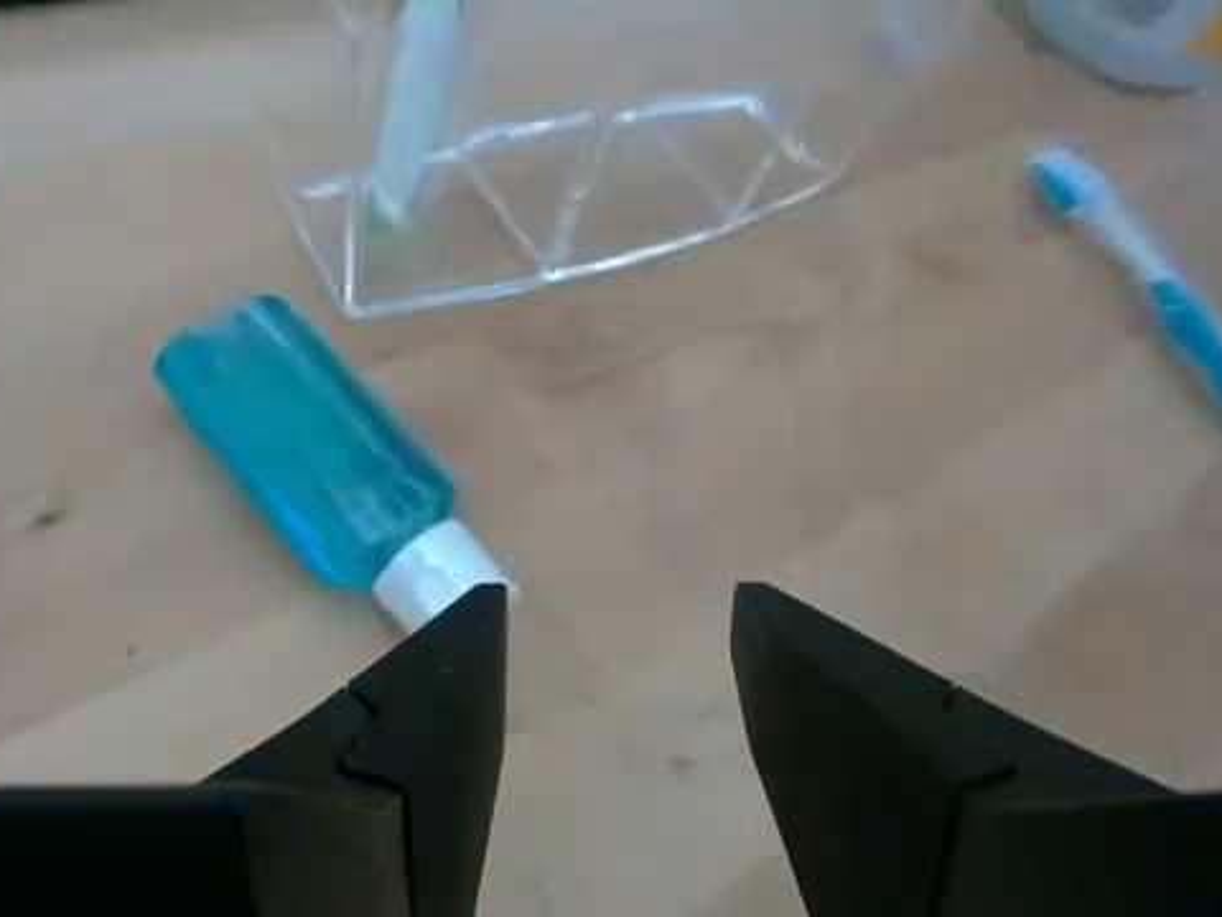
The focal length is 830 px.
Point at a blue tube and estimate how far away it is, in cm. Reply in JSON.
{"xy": [309, 472], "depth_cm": 16.2}
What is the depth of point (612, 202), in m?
0.251
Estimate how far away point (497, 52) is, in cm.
27.7
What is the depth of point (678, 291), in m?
0.238
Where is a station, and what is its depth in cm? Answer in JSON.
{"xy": [574, 189], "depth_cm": 25.0}
